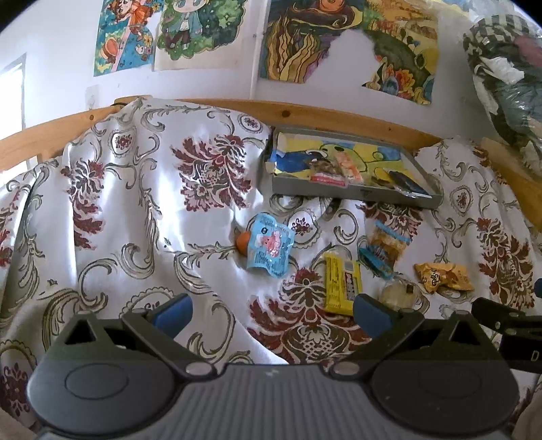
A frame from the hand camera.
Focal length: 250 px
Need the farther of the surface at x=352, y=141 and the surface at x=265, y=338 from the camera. surface at x=352, y=141
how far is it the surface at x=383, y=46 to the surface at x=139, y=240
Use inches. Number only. 29.9
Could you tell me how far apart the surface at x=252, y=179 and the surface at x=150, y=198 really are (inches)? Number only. 7.8
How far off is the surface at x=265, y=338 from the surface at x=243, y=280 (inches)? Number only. 3.3
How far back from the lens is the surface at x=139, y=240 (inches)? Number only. 11.5
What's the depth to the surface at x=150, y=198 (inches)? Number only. 11.8
